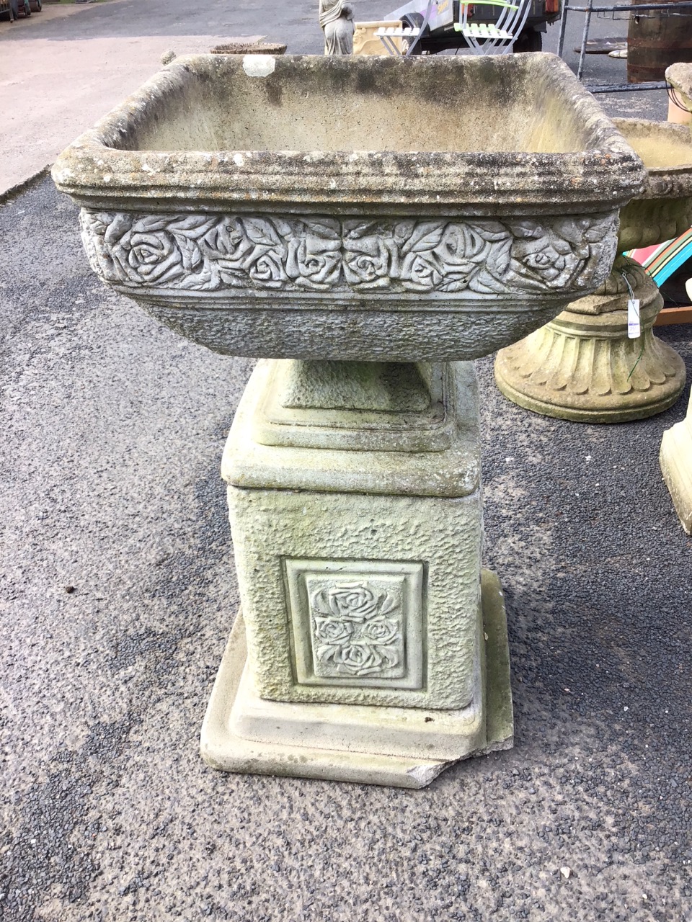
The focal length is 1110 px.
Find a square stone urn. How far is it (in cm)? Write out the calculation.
Location: (357, 364)
Edge pixels: (352, 60), (362, 779)
Size in pixels = sqrt((362 - 352)^2 + (779 - 60)^2) = 719 px
Physical size: about 76.5 cm
Depth = focal length * physical size / size in pixels = 1110 * 76.5 / 719 = 118.1 cm
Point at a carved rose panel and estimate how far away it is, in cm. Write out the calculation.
Location: (347, 253)
Edge pixels: (85, 246), (613, 253)
Size in pixels = sqrt((613 - 85)^2 + (253 - 246)^2) = 528 px
Physical size: about 46.2 cm
Depth = focal length * physical size / size in pixels = 1110 * 46.2 / 528 = 97.1 cm
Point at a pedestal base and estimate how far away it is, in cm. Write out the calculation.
Location: (359, 726)
Edge pixels: (201, 743), (511, 704)
Size in pixels = sqrt((511 - 201)^2 + (743 - 704)^2) = 312 px
Physical size: about 37.8 cm
Depth = focal length * physical size / size in pixels = 1110 * 37.8 / 312 = 134.5 cm
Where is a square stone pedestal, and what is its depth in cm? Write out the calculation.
Location: (357, 579)
Edge pixels: (357, 365), (361, 778)
Size in pixels = sqrt((361 - 357)^2 + (778 - 365)^2) = 413 px
Physical size: about 46.4 cm
Depth = focal length * physical size / size in pixels = 1110 * 46.4 / 413 = 124.7 cm
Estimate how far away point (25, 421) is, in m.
2.087
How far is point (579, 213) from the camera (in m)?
0.946
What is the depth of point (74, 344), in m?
2.398
